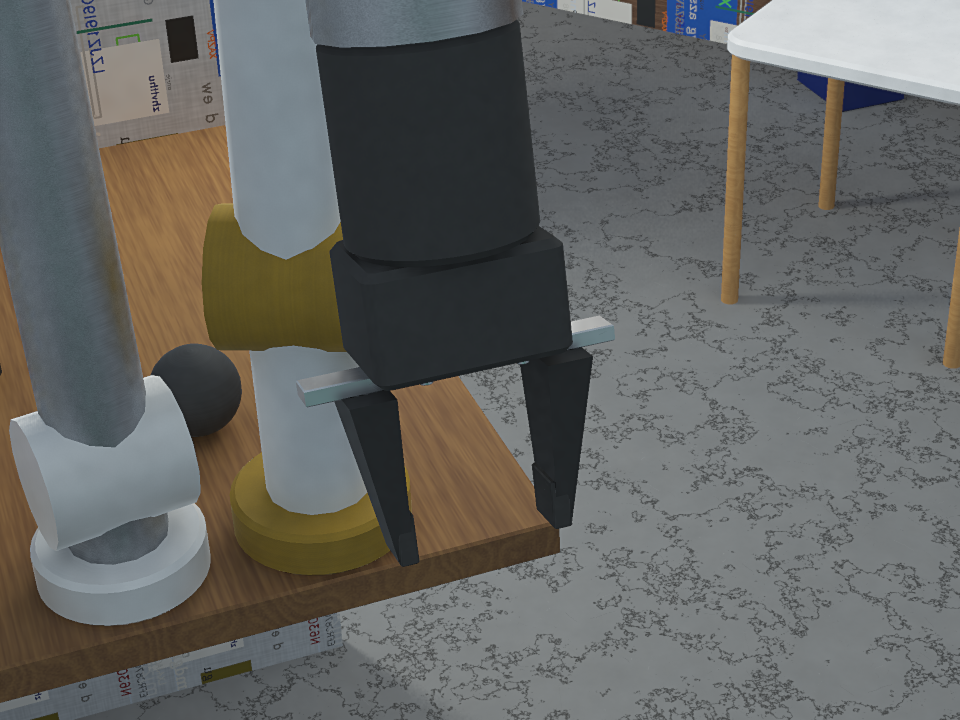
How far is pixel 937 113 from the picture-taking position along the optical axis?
11.455ft

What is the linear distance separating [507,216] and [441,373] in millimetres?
56

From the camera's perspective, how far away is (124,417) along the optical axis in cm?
112.8

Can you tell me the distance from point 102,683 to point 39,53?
127.0cm

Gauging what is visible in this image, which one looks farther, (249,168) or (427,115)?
(249,168)

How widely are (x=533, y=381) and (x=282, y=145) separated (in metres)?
0.487

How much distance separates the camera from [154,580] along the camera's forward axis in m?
1.162

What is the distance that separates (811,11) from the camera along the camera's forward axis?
108.10 inches

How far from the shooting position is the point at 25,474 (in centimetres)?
116.4

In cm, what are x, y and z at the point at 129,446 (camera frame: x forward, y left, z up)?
(113.3, 22.3, -5.5)

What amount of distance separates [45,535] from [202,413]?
18.5cm

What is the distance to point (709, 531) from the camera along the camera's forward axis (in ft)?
7.902

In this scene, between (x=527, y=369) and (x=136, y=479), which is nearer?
(x=527, y=369)

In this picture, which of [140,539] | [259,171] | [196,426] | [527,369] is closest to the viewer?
[527,369]

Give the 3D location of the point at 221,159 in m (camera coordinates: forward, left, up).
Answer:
(1.759, 0.256, 0.198)

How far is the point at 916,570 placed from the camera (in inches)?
91.53

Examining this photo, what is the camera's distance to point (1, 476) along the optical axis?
132.0 centimetres
